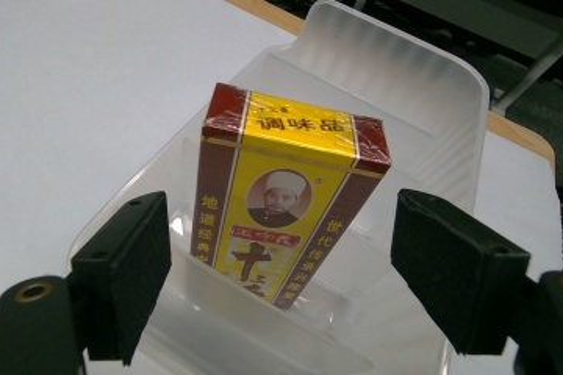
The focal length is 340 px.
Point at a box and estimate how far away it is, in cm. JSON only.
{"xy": [296, 160], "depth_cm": 11.1}
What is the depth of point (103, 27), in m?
0.32
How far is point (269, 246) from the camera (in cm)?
14.7
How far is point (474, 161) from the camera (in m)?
0.17
